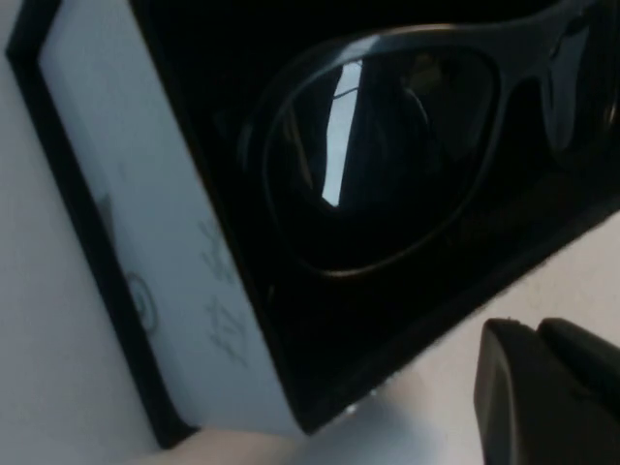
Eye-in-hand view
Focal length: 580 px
1. Need depth of pixel (561, 363) from the camera. (in centimetres) Number only.
9.2
2. Need depth of pixel (559, 347) from the camera. (in centimetres) Number only.
9.8
3. Need depth of pixel (512, 325) from the camera. (in centimetres) Number only.
10.8
4. Need depth of pixel (488, 347) from the camera. (in centimetres) Number only.
10.6
